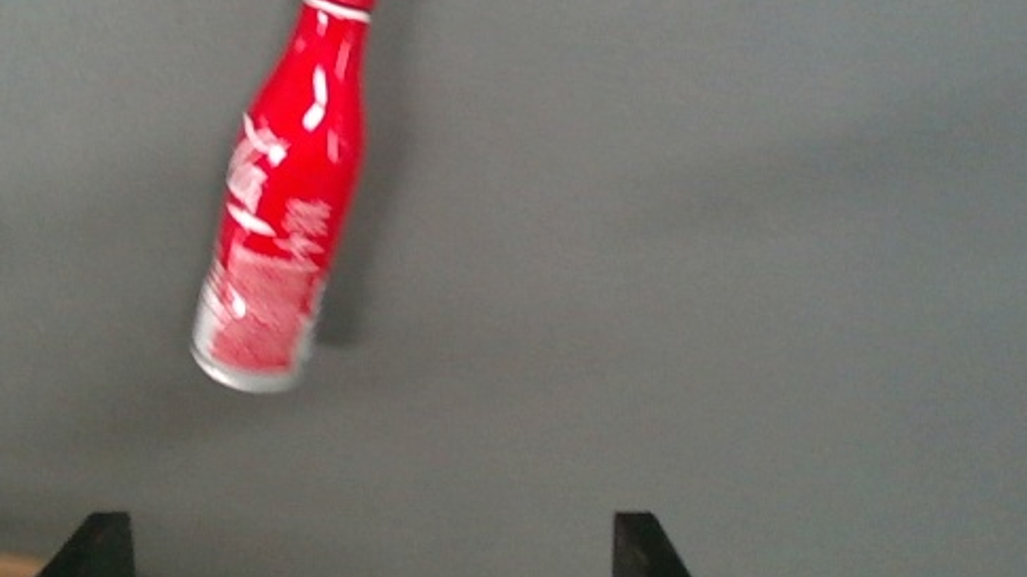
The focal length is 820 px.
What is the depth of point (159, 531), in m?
0.438
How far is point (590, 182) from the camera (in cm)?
37.6
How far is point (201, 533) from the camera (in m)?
0.439
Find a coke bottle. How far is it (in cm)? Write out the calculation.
Location: (301, 142)
Opposite edges: (233, 157), (352, 188)
Apparent span = sqrt((352 - 233)^2 + (188 - 157)^2) = 123 px
Physical span ≈ 5.0 cm
Depth = focal length * physical span / apparent span = 820 * 5.0 / 123 = 33.3 cm
